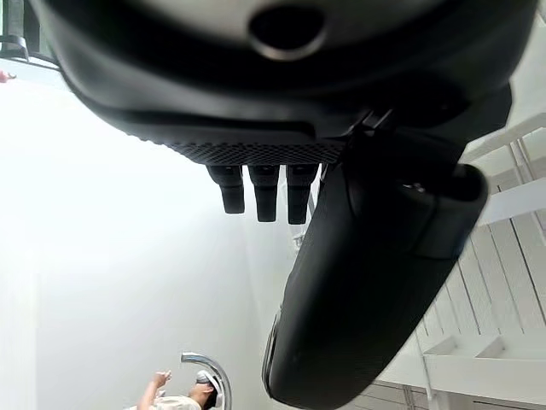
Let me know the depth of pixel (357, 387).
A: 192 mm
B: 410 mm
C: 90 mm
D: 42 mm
C

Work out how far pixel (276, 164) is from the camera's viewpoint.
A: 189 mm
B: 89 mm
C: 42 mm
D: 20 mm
B

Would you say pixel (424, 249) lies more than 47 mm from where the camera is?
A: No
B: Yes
B

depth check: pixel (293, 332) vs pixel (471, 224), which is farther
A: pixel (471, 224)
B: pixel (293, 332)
B

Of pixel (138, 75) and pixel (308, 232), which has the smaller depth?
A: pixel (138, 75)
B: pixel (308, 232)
A

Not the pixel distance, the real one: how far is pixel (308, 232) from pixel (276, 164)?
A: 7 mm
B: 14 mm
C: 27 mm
C

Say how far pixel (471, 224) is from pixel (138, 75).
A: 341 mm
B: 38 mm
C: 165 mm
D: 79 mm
D

